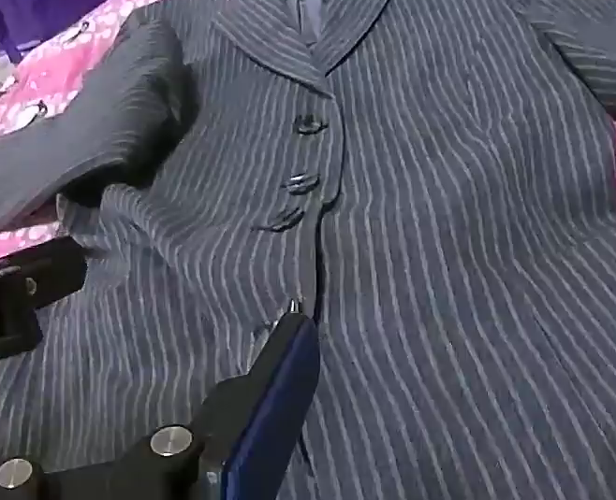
**Question:** What's the depth to the spot at x=190, y=445? Roughly is fine.
**Answer:** 9 cm or so.

**Question:** Please tell me the depth of the spot at x=455, y=269 as seen from the camera. Roughly is fine.
**Answer:** Depth: 25 cm.

**Question:** distance camera the spot at x=363, y=487
Roughly is fine.
**Answer:** Roughly 21 cm from the viewpoint.

**Question:** What is the distance between the camera and the spot at x=607, y=299? Roughly is fine.
**Answer:** Around 23 cm.

**Question:** Depth reading at the spot at x=208, y=449? Roughly is fine.
**Answer:** Close to 9 cm.

**Question:** Could you work out the distance between the spot at x=190, y=445 and the spot at x=607, y=299? Roughly is fine.
**Answer:** 21 cm or so.

